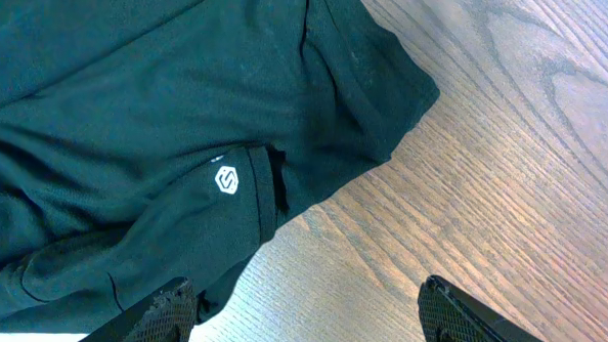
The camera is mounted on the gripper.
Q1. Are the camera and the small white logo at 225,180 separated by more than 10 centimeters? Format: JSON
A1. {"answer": true}

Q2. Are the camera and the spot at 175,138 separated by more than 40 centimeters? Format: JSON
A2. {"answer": false}

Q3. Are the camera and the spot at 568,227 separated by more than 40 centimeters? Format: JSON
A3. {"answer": false}

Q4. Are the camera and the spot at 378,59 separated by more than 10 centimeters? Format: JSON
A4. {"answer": true}

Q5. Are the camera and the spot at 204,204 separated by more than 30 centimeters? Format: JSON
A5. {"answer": false}

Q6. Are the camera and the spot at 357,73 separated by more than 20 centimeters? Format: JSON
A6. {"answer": true}

